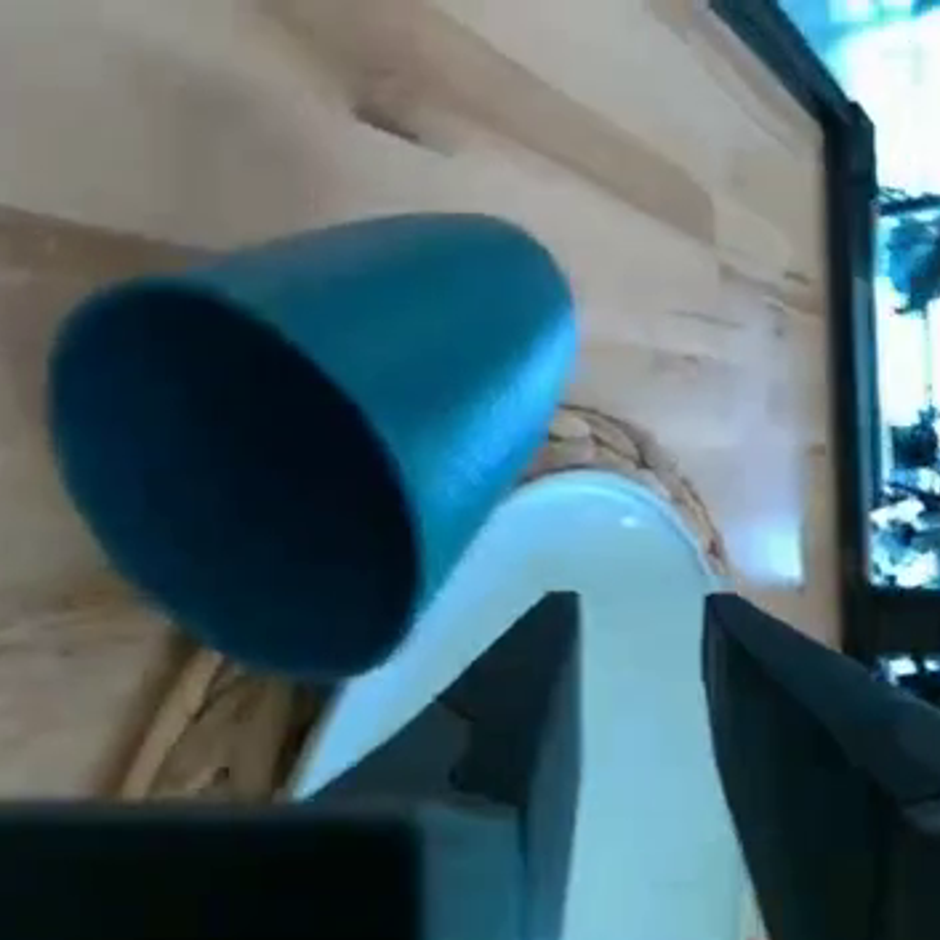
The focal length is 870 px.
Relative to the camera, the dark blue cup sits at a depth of 162 millimetres.
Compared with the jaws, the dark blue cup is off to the left.
